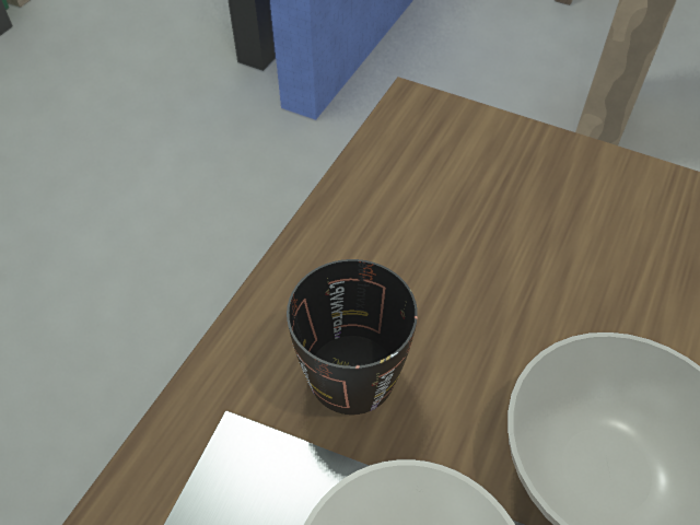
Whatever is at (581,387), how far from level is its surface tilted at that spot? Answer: 49 degrees.
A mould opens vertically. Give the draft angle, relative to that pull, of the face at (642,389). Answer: 36 degrees.
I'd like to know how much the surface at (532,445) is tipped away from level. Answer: 47 degrees.
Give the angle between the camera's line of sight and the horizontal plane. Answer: 52 degrees.
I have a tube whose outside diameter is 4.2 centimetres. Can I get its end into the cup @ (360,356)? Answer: Yes.
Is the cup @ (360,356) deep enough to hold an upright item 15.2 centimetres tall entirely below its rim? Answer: No.
